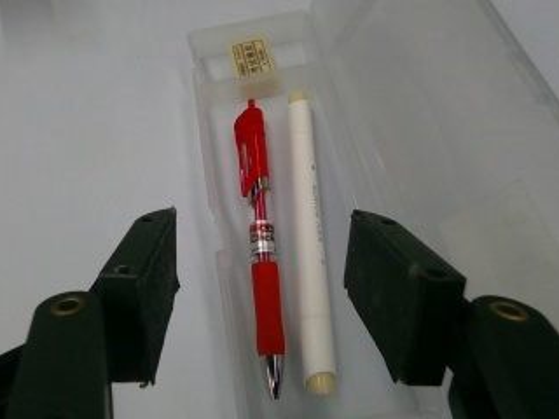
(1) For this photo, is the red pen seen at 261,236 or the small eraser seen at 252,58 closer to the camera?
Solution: the red pen
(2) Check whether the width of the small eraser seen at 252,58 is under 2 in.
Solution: yes
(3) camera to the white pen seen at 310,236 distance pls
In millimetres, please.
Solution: 169 mm
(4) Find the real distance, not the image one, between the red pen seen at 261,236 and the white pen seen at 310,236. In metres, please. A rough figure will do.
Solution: 0.02 m
